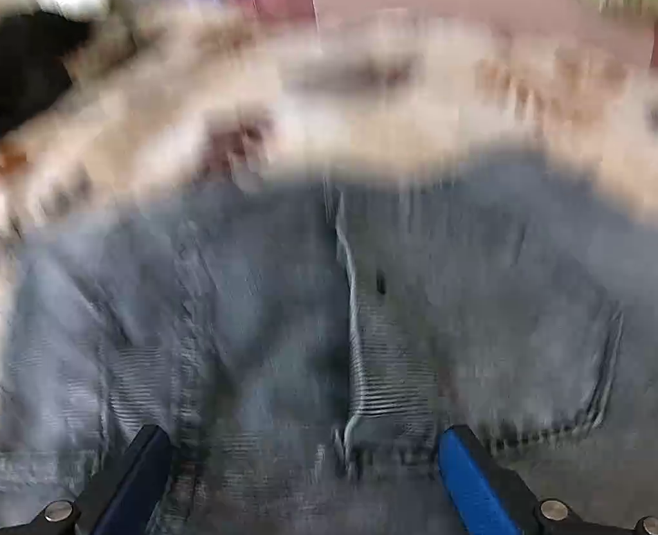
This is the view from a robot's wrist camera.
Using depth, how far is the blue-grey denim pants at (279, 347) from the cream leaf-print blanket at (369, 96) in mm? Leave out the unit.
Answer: 244
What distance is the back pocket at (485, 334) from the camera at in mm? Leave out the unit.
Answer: 129
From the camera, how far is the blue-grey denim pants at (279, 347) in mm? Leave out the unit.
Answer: 116
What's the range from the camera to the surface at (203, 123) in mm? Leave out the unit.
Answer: 280
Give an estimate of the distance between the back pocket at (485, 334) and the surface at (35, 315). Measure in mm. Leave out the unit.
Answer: 171
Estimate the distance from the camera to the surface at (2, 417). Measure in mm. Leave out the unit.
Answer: 102
